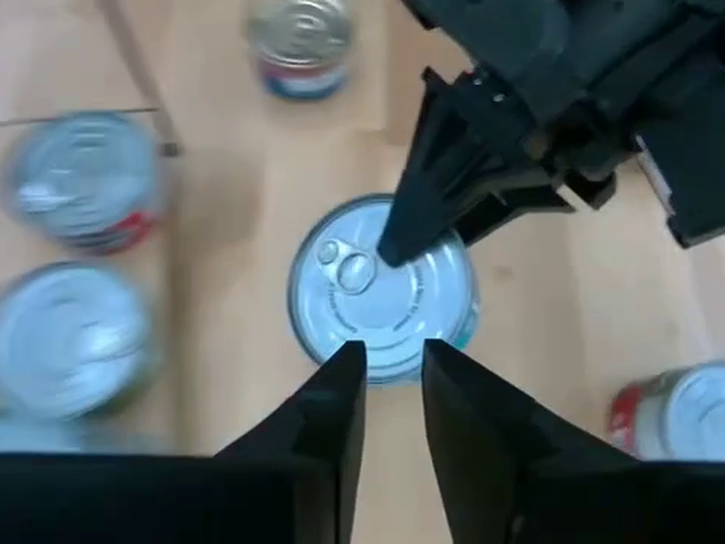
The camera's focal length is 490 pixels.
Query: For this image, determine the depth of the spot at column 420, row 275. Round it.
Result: The depth is 8 in.
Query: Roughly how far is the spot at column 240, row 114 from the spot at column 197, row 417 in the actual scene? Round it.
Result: It's about 9 in.
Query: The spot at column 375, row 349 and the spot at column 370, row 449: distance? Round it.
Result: ~5 in
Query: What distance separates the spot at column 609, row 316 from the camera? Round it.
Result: Looks like 14 in.
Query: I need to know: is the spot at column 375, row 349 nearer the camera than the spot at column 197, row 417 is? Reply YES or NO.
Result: YES.
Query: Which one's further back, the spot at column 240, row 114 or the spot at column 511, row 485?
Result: The spot at column 240, row 114 lies farther out.
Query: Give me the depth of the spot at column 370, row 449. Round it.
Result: Roughly 12 in from the viewpoint.
